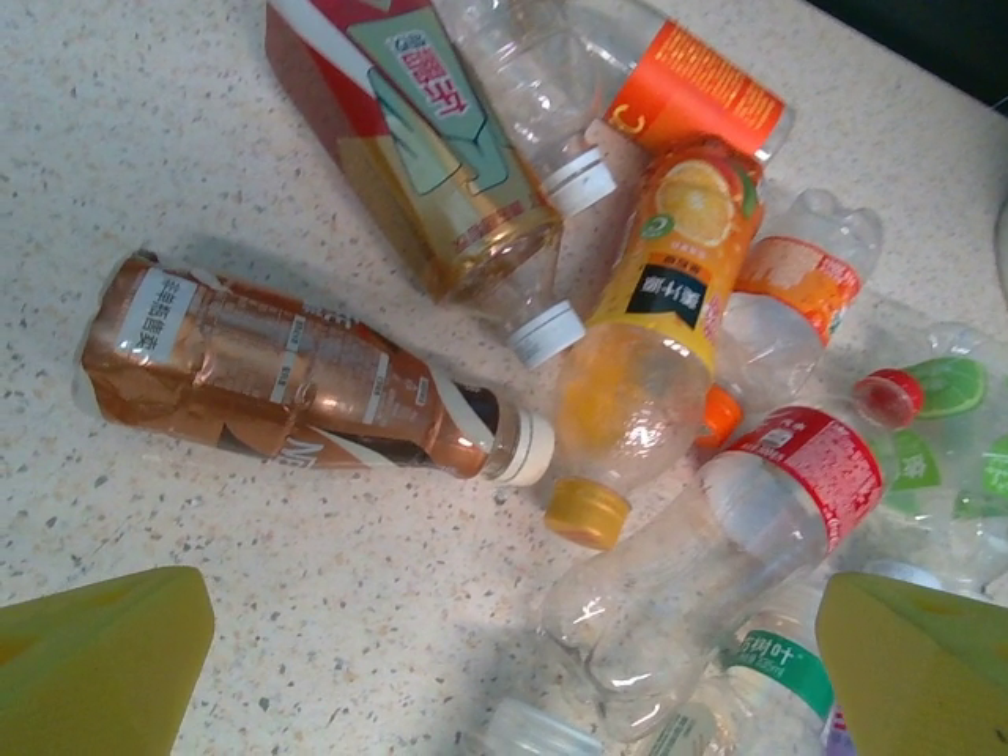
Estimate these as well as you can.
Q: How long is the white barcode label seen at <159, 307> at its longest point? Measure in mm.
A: 25mm
